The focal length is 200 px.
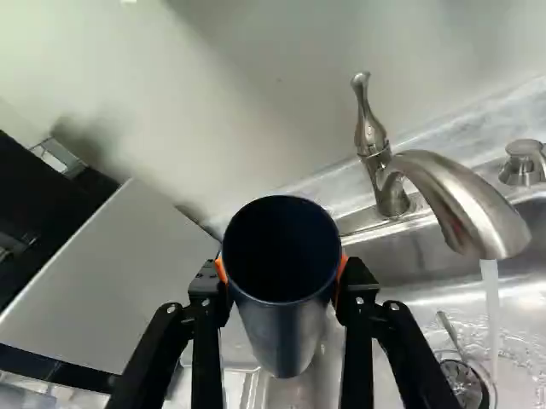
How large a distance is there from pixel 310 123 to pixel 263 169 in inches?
6.15

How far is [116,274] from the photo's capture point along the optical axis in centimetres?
37.7

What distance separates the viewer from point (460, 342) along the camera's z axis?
1.263ft

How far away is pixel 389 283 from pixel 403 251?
0.357ft

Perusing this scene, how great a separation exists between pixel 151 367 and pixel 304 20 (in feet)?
1.402

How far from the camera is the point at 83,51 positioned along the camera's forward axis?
1.161 feet

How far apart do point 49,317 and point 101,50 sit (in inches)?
17.73

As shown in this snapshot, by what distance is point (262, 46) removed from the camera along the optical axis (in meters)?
0.329

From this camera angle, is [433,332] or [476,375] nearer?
[476,375]

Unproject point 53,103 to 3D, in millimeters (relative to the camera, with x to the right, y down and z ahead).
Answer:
(-497, -240, 426)

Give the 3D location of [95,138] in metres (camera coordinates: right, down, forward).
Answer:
(-0.442, -0.179, 0.480)

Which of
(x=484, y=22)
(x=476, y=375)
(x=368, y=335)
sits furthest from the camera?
(x=476, y=375)

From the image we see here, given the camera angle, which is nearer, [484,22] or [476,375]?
[484,22]

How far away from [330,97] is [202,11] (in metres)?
0.242

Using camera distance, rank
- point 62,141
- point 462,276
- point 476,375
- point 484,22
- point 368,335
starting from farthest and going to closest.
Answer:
point 62,141 → point 462,276 → point 476,375 → point 484,22 → point 368,335

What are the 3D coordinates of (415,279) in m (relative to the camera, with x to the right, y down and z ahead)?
(0.297, 0.145, 0.445)

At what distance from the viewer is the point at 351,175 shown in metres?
0.452

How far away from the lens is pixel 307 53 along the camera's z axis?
1.079 feet

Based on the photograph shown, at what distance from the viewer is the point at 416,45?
1.007 feet

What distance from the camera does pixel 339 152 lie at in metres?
0.445

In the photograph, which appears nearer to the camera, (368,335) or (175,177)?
(368,335)

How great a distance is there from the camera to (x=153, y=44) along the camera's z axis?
340 millimetres

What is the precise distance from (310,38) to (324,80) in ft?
0.212
